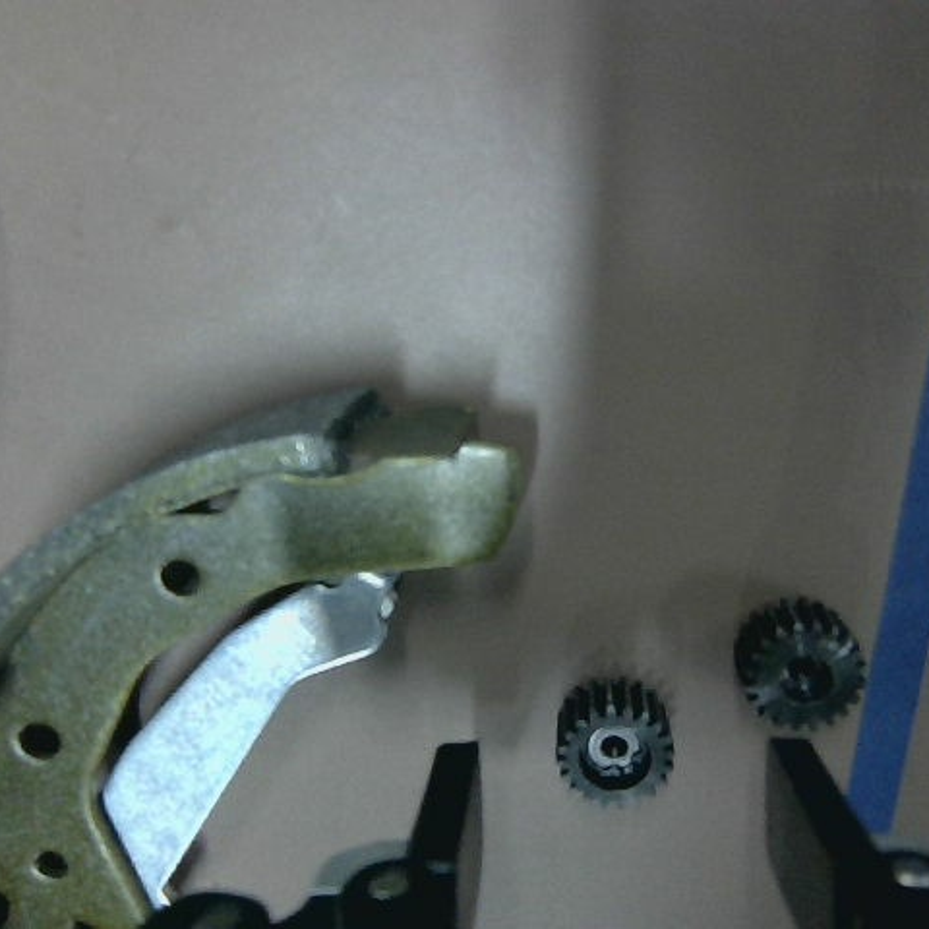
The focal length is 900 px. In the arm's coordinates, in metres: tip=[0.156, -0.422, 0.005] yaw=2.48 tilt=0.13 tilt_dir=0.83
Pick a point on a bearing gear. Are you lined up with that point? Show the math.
Bearing gear: at (800, 657)
Spot straight below the gripper: (620, 766)
Gap right in the picture ~ 0.033 m
Gap up in the picture ~ 0.022 m
Picture right, in the arm's axes = (cos(yaw), sin(yaw)) = (cos(2.48), sin(2.48)) = (-0.789, 0.614)
Picture up, in the arm's axes = (-sin(yaw), cos(yaw)) = (-0.614, -0.789)
Move = gap right * picture right + gap up * picture up = 0.033 * (-0.789, 0.614) + 0.022 * (-0.614, -0.789) = (-0.040, 0.003) m
New position = tip + move = (0.156, -0.422) + (-0.040, 0.003) = (0.116, -0.419) m
Distance to move = sqrt((-0.040)**2 + 0.003**2) = 0.040 m
Lined up (within 0.02 m)? 0.040 >= 0.02, so no
